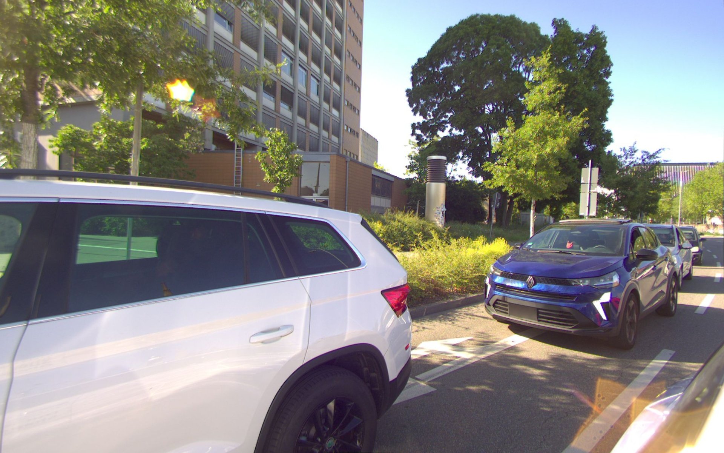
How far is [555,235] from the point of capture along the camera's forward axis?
678 cm

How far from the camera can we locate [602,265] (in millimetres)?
4529

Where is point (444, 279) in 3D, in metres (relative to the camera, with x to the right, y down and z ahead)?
(1.70, 1.09, 7.33)

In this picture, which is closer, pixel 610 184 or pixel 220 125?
pixel 220 125

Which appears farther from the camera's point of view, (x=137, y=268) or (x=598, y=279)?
(x=598, y=279)

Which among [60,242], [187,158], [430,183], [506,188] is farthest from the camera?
[187,158]

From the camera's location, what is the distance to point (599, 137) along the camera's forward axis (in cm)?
2873

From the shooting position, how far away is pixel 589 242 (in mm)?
7208

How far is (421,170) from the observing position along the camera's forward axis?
22.4 metres

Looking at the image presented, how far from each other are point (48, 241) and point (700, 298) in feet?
34.7

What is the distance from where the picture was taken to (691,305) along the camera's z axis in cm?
699

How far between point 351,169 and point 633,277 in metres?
21.2

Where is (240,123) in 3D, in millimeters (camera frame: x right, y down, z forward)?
(-1393, -1133, 4475)

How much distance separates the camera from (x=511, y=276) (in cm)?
500

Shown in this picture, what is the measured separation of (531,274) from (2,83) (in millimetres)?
6134

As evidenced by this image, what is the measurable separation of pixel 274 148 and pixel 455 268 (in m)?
12.0

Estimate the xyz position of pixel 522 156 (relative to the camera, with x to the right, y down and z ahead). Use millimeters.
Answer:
(4684, -1783, 10635)

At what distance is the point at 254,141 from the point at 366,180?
12974mm

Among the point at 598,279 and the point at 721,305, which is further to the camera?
the point at 721,305

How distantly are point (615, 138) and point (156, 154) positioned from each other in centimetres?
3251

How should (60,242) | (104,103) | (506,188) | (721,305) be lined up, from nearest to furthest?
(60,242) → (104,103) → (721,305) → (506,188)

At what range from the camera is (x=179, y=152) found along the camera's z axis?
2082cm

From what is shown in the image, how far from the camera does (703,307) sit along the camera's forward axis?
6892 mm
